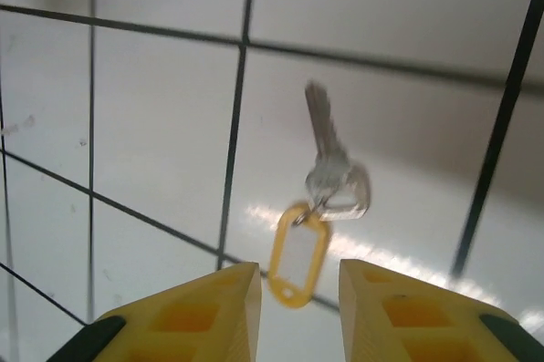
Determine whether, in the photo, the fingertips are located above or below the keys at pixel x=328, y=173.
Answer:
Below
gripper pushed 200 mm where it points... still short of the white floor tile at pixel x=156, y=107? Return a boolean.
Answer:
False
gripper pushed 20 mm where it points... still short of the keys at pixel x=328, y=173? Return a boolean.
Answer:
True
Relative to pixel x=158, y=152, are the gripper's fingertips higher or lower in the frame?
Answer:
Lower
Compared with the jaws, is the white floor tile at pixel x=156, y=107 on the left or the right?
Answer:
left
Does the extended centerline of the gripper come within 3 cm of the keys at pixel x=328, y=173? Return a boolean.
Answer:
True
